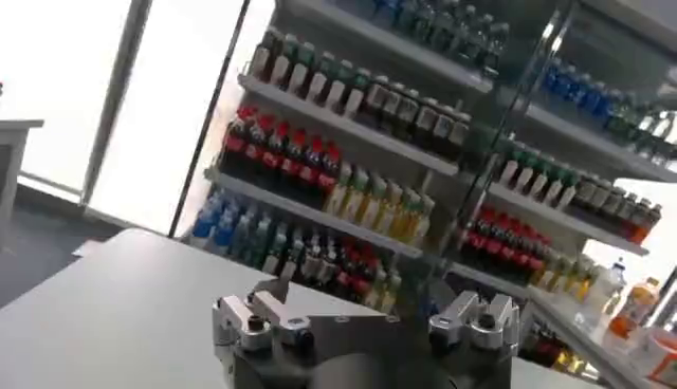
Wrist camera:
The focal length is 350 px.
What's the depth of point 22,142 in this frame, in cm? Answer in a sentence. Measured from the camera, point 22,142 is 84 centimetres away.
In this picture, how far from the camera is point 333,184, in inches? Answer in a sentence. The range from the camera to point 333,184 is 53 inches.
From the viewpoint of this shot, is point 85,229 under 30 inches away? No.
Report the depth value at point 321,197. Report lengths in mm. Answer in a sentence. From where the picture was taken, point 321,197 is about 1359 millimetres away.
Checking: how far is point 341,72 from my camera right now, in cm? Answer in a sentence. The camera is separated from point 341,72 by 127 centimetres.
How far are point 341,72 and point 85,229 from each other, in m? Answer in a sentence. The straight-line distance between point 341,72 and point 85,229 is 1.61 metres.
